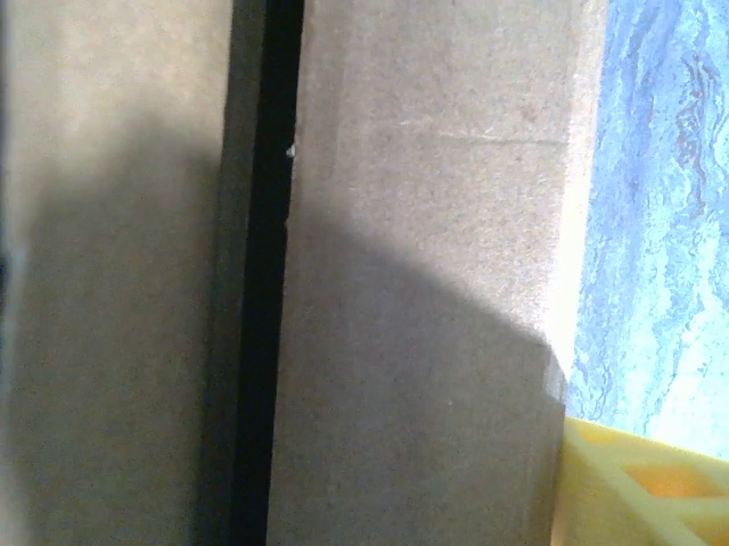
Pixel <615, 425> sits 22 cm from the camera.
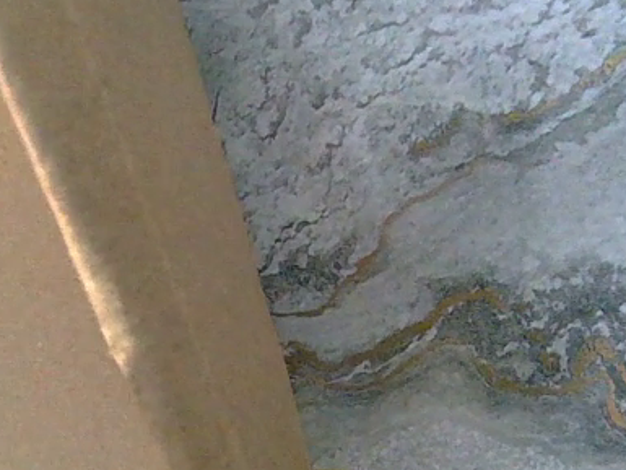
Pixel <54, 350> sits 12 cm from the camera.
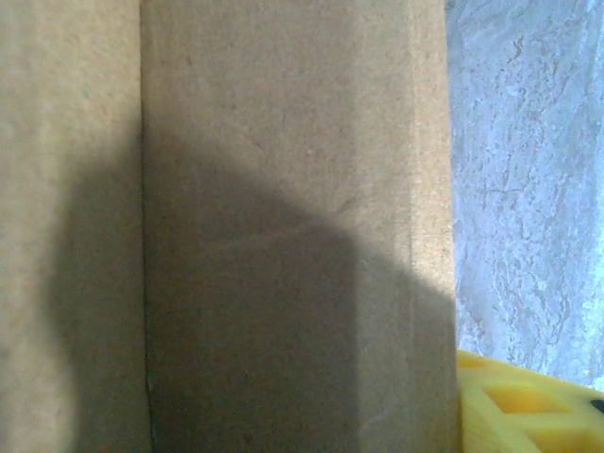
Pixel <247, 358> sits 6 cm from the camera.
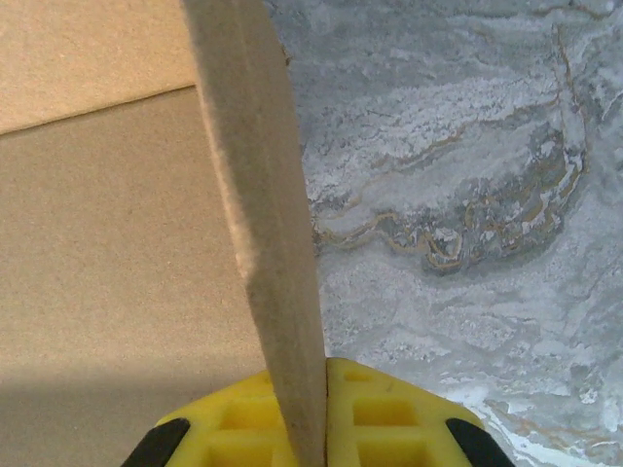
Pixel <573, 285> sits 20 cm from the camera.
